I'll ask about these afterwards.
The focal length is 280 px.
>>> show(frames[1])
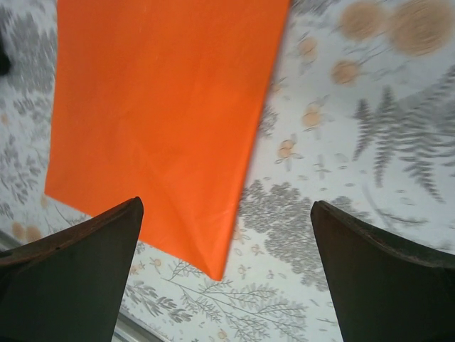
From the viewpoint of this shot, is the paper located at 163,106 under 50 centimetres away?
Yes.
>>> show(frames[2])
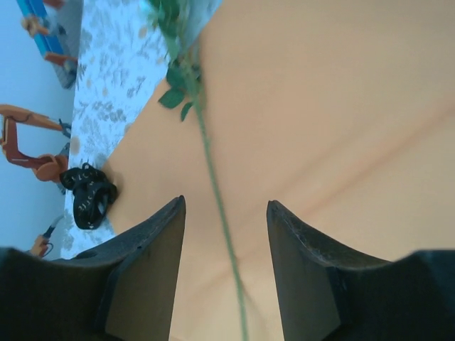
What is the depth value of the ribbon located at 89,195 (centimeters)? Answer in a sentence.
The z-distance from the camera to the ribbon located at 89,195 is 49.5 centimetres.
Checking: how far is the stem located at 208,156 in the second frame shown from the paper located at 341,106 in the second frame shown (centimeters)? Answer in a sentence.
The distance from the stem located at 208,156 in the second frame shown to the paper located at 341,106 in the second frame shown is 18.3 centimetres.
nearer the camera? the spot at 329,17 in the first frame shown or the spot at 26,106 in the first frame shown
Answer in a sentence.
The nearer to the camera, of the spot at 329,17 in the first frame shown and the spot at 26,106 in the first frame shown, is the spot at 329,17 in the first frame shown.
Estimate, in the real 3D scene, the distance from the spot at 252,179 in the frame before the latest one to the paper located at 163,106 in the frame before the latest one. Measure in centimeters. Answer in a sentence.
The straight-line distance between the spot at 252,179 in the frame before the latest one and the paper located at 163,106 in the frame before the latest one is 12.2 centimetres.
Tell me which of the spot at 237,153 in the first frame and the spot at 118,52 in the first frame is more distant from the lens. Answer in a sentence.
Measured from the camera, the farther of the spot at 237,153 in the first frame and the spot at 118,52 in the first frame is the spot at 118,52 in the first frame.
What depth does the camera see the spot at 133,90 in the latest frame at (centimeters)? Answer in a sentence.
The distance from the camera to the spot at 133,90 in the latest frame is 47.4 centimetres.
